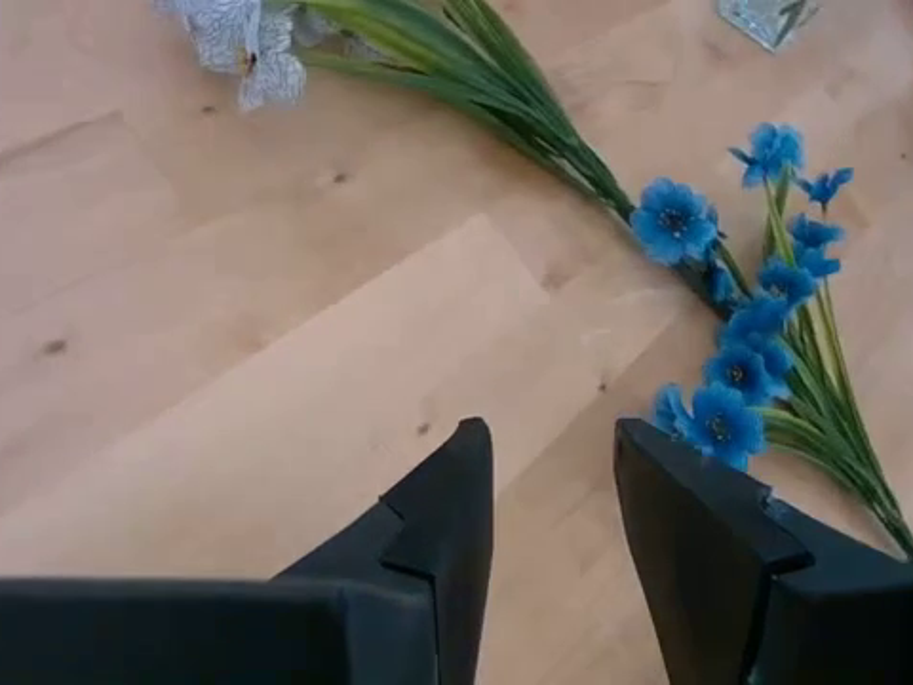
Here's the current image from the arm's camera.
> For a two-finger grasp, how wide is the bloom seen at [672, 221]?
roughly 3.7 centimeters
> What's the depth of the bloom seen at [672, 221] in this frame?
roughly 28.3 centimeters
